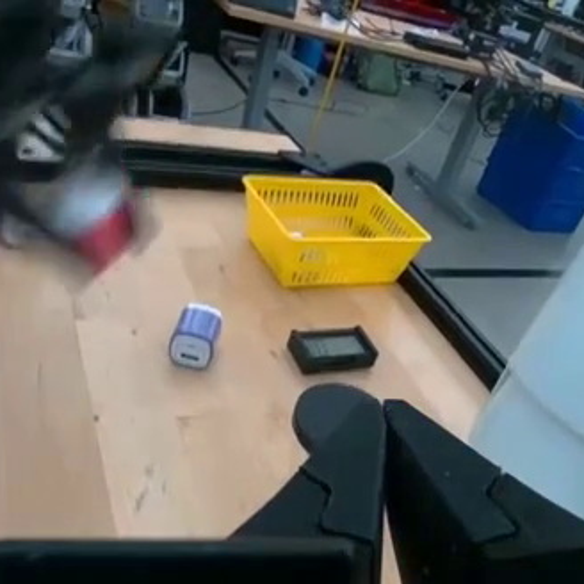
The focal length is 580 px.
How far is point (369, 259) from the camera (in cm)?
52.7
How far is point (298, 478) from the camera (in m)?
0.073
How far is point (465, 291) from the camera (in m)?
2.328
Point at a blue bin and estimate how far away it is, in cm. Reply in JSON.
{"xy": [561, 161], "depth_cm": 277.5}
